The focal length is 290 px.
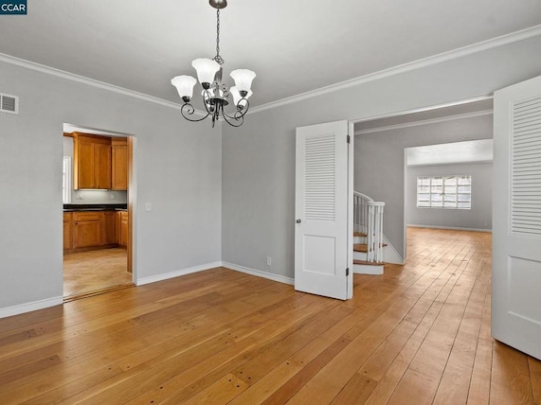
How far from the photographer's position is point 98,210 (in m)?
6.71

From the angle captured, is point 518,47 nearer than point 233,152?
Yes

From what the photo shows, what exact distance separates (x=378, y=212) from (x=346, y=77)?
253 centimetres

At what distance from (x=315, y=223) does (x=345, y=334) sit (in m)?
1.46

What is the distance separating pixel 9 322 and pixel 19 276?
46 centimetres

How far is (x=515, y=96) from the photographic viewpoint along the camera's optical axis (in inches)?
94.9

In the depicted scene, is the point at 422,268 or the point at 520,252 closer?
the point at 520,252

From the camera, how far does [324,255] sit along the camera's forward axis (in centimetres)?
374

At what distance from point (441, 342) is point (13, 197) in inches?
178

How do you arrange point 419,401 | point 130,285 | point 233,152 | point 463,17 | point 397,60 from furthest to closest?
point 233,152
point 130,285
point 397,60
point 463,17
point 419,401

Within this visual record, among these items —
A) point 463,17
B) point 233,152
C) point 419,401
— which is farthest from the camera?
point 233,152

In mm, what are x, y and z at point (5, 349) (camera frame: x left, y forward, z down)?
(2222, 2410, 1233)

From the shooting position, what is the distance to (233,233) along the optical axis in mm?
5064

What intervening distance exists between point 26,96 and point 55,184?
976 millimetres

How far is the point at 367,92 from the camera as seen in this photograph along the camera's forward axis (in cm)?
347

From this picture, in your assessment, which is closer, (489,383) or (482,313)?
(489,383)

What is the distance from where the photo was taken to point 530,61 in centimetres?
249

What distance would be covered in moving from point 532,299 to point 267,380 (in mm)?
2209

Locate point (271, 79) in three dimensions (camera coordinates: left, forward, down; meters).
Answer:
(-0.01, 3.49, -1.50)

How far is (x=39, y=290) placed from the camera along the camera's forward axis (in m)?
3.27

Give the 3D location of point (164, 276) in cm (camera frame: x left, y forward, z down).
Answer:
(163, 442, 114)

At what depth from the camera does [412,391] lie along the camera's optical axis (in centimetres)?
192

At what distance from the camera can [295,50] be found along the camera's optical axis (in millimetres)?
2816
